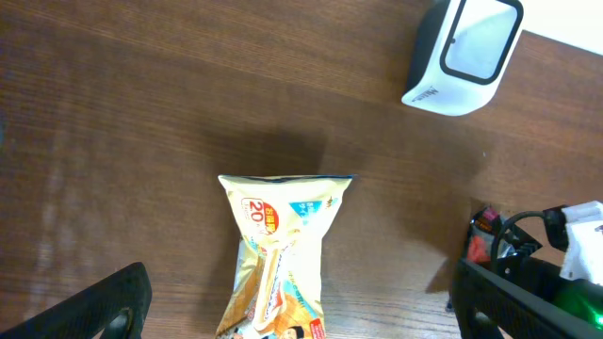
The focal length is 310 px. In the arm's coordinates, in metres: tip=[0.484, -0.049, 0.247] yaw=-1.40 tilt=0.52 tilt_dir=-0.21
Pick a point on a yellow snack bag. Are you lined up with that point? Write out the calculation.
Yellow snack bag: pixel (285, 206)
Spot straight below the gripper: (258, 212)
Error right in the image ~ 0.025 m
Error up in the image ~ 0.005 m
Image right, in the arm's axes = (cos(yaw), sin(yaw)) = (cos(-1.40), sin(-1.40)) = (0.170, -0.985)
Image up, in the arm's axes = (-sin(yaw), cos(yaw)) = (0.985, 0.170)
Move = error right * image right + error up * image up = 0.025 * (0.170, -0.985) + 0.005 * (0.985, 0.170) = (0.009, -0.024) m
Goal = tip + move = (0.484, -0.049) + (0.009, -0.024) = (0.493, -0.073) m
Distance to move = sqrt(0.009**2 + (-0.024)**2) = 0.026 m
Lined up (within 0.02 m)? 0.026 >= 0.02, so no
